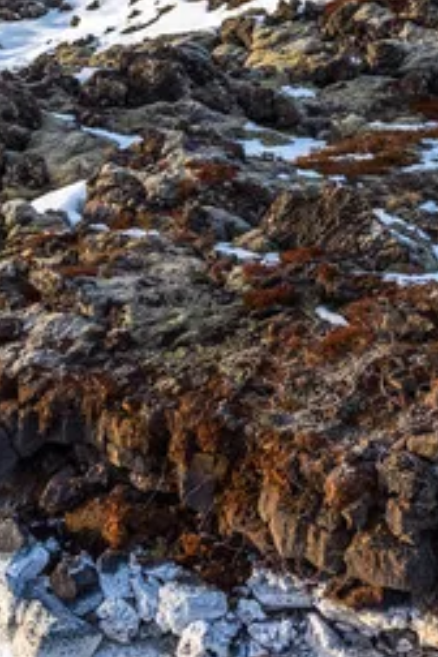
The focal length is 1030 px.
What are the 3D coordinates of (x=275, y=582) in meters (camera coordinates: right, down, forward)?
(0.84, 3.90, 17.27)

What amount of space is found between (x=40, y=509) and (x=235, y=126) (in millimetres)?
19543

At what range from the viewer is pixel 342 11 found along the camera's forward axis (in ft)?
173

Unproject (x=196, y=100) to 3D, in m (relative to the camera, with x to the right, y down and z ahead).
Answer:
(-0.77, -8.25, 36.96)

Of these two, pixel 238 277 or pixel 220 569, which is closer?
pixel 220 569

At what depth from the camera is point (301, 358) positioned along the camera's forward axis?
20.1 m

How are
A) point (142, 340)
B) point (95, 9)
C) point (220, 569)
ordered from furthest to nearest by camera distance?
point (95, 9) → point (142, 340) → point (220, 569)

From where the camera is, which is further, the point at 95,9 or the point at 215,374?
the point at 95,9

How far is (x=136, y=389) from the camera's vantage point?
19.5 m

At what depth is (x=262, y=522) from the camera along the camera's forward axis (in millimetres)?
17647

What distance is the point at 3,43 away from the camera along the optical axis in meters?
68.2

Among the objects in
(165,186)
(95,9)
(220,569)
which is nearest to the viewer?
(220,569)

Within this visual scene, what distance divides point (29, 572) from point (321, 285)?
8.49 m

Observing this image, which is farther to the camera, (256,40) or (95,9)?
(95,9)

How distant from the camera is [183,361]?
20321mm

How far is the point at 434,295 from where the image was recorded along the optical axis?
21.8 meters

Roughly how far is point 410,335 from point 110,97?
19.9 meters

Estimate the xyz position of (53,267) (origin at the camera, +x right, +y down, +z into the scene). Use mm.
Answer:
(-3723, -1366, 23207)

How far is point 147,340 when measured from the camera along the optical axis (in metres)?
20.9

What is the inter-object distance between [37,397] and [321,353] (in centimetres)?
541

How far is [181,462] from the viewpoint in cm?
1845

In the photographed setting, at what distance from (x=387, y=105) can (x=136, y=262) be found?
850 inches

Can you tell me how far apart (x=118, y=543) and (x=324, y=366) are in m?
5.00
